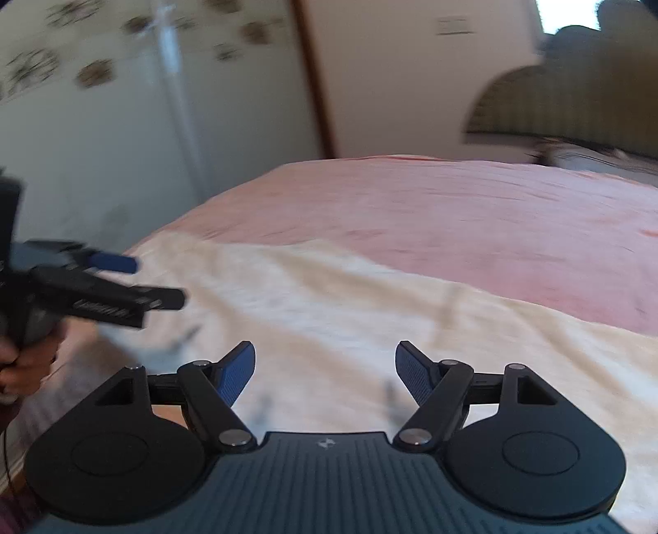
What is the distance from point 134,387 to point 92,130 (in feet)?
3.256

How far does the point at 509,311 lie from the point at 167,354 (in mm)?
319

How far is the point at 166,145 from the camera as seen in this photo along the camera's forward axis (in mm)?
889

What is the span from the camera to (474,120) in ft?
3.774

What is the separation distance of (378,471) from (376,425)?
144 mm

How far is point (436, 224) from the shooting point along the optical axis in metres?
0.410

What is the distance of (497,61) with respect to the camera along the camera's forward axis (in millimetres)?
956

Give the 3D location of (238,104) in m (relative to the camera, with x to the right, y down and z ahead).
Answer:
(-0.385, -0.740, 1.122)

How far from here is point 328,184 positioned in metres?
0.646

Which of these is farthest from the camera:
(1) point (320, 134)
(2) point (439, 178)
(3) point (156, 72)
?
(1) point (320, 134)

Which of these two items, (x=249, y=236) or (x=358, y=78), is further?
(x=358, y=78)

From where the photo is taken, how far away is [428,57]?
1.122m

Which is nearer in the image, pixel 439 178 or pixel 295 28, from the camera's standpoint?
pixel 439 178

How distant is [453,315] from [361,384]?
0.325ft

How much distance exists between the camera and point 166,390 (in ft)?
0.267

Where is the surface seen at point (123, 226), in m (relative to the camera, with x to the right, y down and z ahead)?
(-0.650, -0.163, 0.810)

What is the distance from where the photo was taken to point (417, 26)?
1.053 meters

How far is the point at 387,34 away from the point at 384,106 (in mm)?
399

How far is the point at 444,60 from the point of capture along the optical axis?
109.2 cm

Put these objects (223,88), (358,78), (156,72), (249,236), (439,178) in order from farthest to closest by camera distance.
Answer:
(358,78) → (223,88) → (156,72) → (439,178) → (249,236)

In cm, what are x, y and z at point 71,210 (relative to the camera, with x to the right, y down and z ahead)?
(-74.6, -19.8, 64.7)

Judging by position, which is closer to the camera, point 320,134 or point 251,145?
point 251,145

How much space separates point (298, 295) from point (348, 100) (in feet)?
4.970
